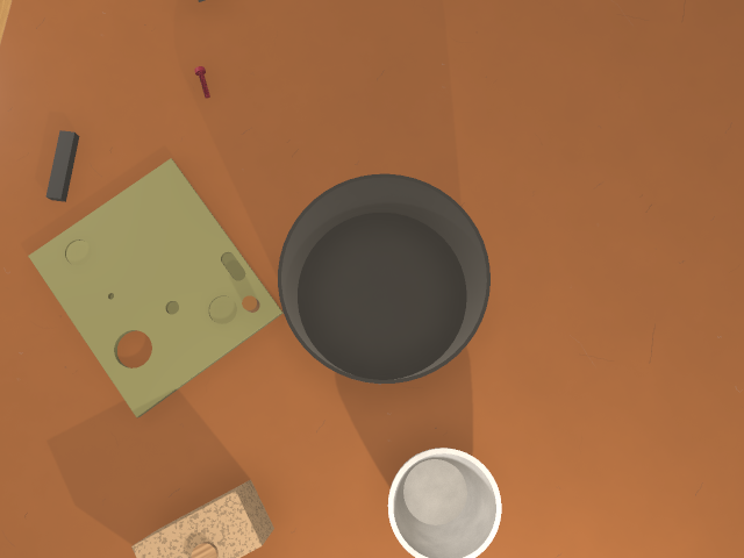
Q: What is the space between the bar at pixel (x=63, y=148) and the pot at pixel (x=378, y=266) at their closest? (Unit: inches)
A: 10 inches.
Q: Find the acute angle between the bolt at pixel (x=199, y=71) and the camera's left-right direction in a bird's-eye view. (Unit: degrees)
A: 73°.
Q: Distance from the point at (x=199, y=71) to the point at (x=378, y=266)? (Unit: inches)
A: 11 inches.
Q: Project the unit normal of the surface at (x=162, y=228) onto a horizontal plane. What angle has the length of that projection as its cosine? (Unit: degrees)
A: 90°.
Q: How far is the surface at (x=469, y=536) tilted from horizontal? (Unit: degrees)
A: 82°.
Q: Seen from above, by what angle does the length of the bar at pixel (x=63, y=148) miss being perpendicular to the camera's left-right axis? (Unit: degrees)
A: 7°.
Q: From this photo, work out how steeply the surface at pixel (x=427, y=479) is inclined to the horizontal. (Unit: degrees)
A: 0°.
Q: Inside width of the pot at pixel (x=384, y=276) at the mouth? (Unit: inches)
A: 7 inches.
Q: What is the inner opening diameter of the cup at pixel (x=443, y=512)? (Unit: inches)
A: 3 inches.
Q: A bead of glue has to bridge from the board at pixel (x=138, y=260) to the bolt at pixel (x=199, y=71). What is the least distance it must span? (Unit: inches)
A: 3 inches.
